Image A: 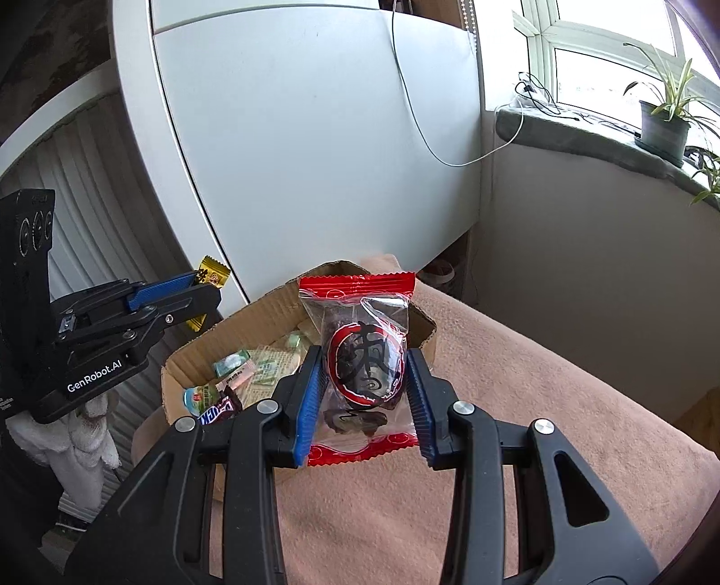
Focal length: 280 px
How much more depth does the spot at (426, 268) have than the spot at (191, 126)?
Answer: 57.1 cm
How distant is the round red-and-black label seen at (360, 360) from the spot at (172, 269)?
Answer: 39.2 cm
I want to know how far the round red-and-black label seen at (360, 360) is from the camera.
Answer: 10.3 cm
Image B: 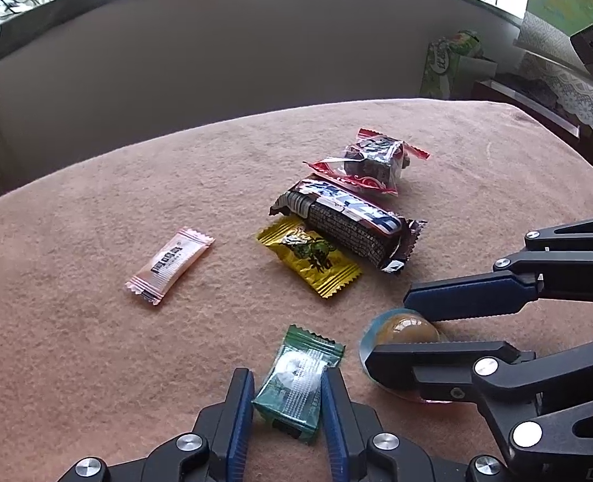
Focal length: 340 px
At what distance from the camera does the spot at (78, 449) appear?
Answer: 9.2 cm
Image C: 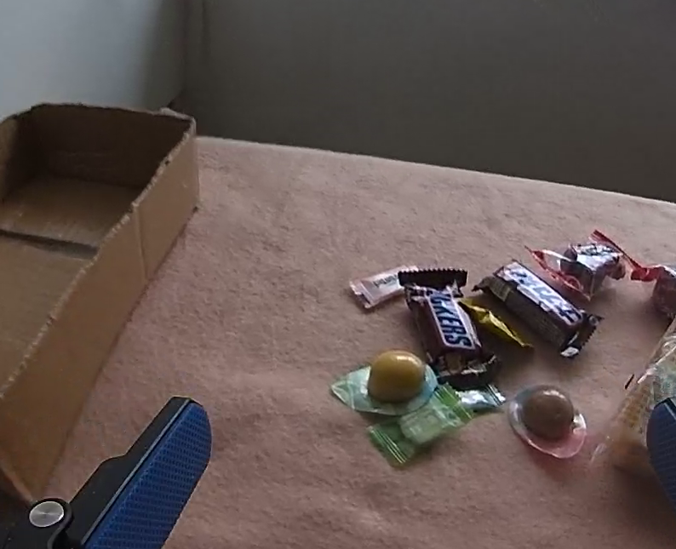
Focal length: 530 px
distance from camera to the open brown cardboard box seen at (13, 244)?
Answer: 31.6 cm
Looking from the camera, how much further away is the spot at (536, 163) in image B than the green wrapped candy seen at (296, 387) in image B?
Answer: 16.9 cm
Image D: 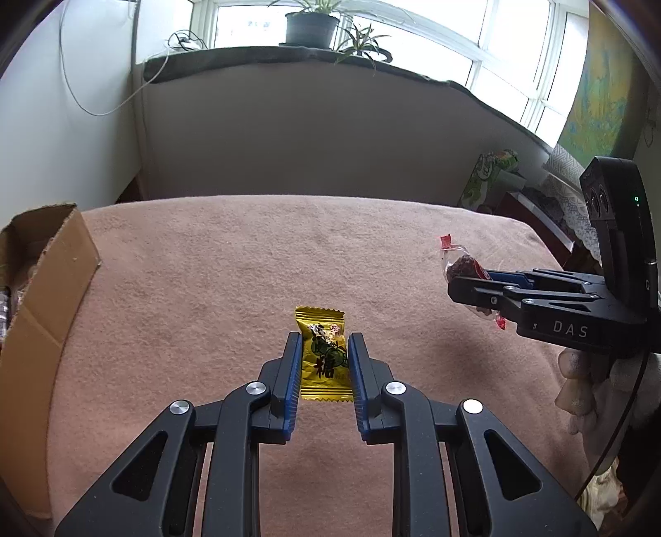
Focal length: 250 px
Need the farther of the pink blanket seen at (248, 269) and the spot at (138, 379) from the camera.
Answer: The pink blanket seen at (248, 269)
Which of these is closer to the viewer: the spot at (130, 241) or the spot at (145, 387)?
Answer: The spot at (145, 387)
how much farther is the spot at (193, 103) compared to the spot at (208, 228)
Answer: 24.5 cm
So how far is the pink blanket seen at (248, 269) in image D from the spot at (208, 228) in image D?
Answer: 6.8 cm
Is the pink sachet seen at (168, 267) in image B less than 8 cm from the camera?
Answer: No
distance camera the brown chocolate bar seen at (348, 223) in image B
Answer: 16.4 cm
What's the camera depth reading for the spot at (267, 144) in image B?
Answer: 25.3 cm
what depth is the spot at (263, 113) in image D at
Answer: 53.4 cm
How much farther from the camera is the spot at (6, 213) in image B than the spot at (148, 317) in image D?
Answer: 5.0 cm
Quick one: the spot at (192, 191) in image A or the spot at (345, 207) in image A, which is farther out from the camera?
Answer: The spot at (345, 207) in image A
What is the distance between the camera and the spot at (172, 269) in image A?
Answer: 35.7 cm
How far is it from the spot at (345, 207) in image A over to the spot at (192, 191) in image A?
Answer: 21.9 cm
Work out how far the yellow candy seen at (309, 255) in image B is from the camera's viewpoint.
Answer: 16.0 cm
